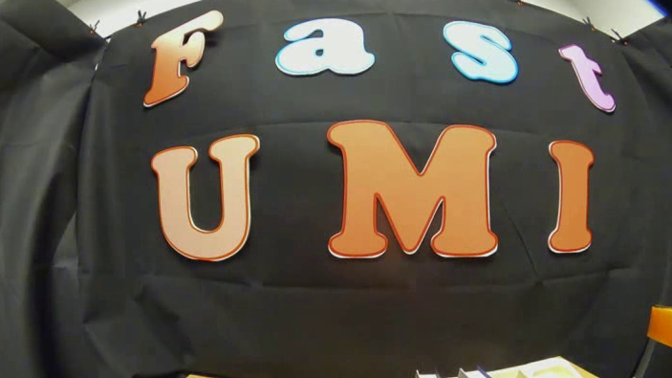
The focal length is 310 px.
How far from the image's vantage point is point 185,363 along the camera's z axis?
59.0cm

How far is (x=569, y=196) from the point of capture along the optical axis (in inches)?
21.14

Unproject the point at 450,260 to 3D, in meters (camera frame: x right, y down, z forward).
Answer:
(0.239, 0.157, 0.582)

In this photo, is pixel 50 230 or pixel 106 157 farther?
pixel 106 157

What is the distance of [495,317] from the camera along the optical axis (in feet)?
1.846

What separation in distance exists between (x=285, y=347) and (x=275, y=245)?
0.270 metres

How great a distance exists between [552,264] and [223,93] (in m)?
0.859

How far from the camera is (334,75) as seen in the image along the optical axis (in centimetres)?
64.6

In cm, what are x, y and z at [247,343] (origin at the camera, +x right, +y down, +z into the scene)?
(-20.0, 39.0, 58.8)

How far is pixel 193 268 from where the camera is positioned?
618mm

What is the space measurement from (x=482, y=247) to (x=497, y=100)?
1.190ft

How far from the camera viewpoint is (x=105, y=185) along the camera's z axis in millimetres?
617

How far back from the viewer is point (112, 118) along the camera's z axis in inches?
25.84

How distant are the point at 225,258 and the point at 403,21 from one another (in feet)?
2.506

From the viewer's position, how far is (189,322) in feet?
1.963

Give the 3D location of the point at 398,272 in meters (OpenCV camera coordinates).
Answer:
(0.129, 0.187, 0.591)

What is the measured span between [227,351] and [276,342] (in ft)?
0.438

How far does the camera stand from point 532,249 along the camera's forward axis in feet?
1.813

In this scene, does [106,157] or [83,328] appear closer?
[83,328]

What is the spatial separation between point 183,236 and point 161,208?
0.319ft
